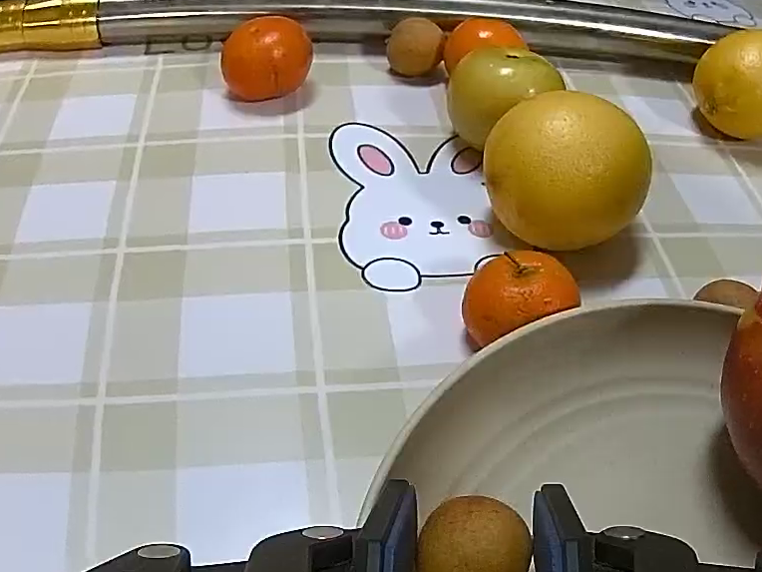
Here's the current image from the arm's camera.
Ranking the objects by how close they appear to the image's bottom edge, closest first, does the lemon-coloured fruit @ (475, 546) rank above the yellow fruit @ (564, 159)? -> yes
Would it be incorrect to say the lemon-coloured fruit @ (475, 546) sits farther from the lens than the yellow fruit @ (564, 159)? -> yes
